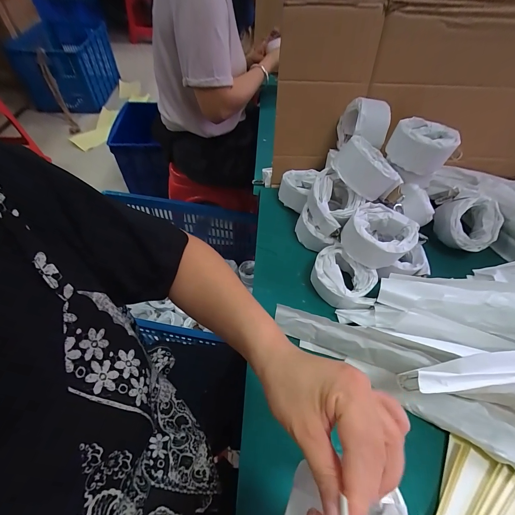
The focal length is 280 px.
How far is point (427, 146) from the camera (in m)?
0.432
